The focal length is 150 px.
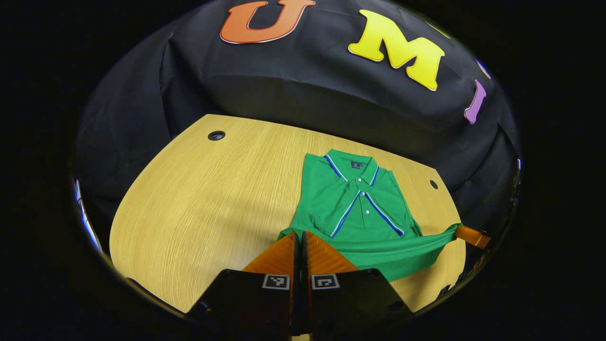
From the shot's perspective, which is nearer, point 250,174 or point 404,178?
point 250,174

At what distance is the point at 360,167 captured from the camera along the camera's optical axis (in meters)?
0.388

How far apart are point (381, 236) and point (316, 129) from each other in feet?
1.347

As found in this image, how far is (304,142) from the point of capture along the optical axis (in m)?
0.430

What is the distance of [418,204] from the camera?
33.9 cm

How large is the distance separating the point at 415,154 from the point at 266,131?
24.02 inches

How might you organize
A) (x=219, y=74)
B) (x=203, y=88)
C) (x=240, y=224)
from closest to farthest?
1. (x=240, y=224)
2. (x=219, y=74)
3. (x=203, y=88)

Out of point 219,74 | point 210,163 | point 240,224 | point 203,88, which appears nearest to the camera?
point 240,224

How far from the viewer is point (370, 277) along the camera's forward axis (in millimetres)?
60

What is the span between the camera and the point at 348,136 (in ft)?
1.639

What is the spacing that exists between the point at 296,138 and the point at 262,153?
0.129 meters

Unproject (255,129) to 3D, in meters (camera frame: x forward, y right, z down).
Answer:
(0.433, -0.143, -0.153)

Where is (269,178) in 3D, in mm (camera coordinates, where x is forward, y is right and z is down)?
(303, -67, 13)

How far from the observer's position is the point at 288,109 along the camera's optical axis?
1.450ft

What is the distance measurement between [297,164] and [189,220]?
0.875 feet

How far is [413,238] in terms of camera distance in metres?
0.226

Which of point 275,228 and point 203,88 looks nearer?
point 275,228

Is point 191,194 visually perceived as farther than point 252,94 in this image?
No

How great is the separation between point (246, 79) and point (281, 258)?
19.78 inches

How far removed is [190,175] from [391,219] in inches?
17.41

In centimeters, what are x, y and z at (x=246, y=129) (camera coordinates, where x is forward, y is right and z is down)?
(42.6, -17.0, -15.3)

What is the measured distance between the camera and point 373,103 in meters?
0.382

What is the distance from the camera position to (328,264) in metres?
0.088
